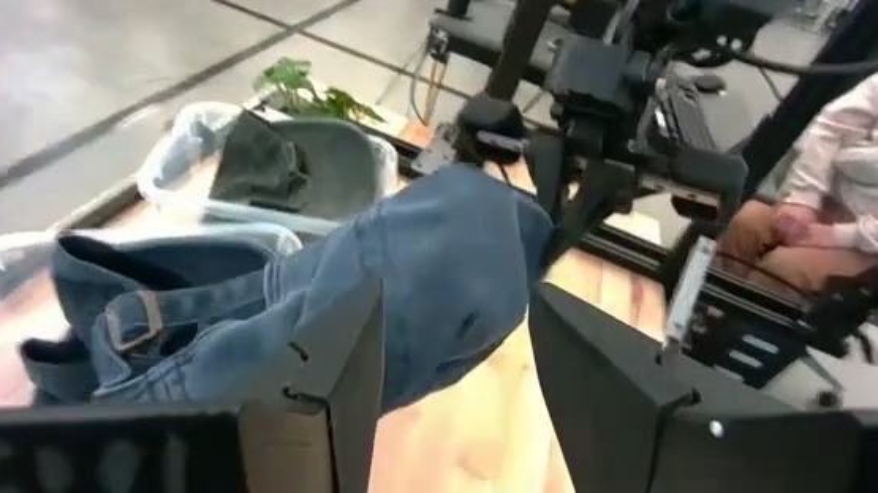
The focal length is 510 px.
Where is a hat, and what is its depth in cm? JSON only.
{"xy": [298, 166], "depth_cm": 61.7}
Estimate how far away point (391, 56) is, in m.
3.12
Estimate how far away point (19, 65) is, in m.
2.30
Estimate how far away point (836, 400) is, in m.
1.90
